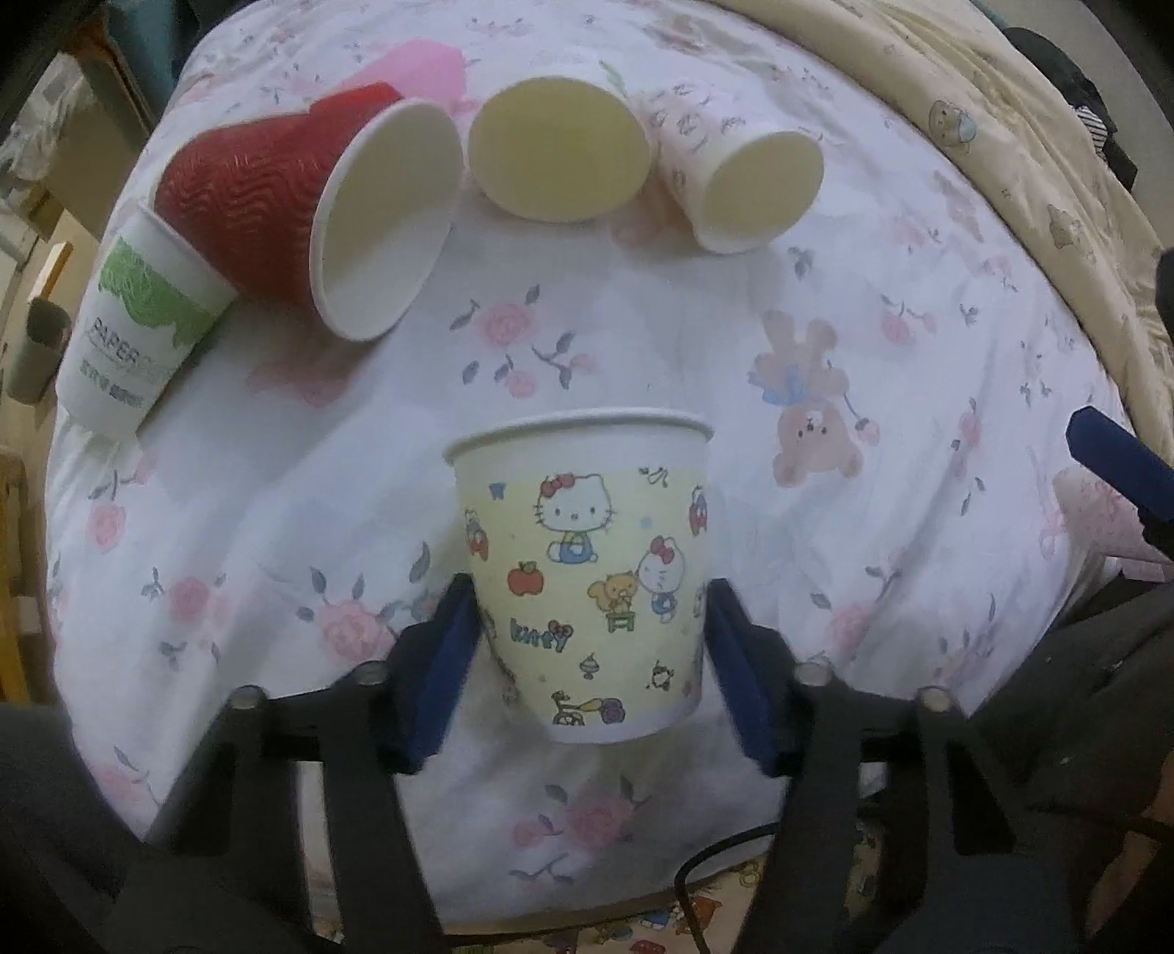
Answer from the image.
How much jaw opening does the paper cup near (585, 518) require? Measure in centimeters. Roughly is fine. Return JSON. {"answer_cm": 5}
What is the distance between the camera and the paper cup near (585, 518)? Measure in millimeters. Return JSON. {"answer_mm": 88}
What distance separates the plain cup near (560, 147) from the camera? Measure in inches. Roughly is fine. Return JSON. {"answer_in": 5}
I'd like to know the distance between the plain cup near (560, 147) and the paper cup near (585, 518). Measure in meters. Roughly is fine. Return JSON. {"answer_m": 0.14}
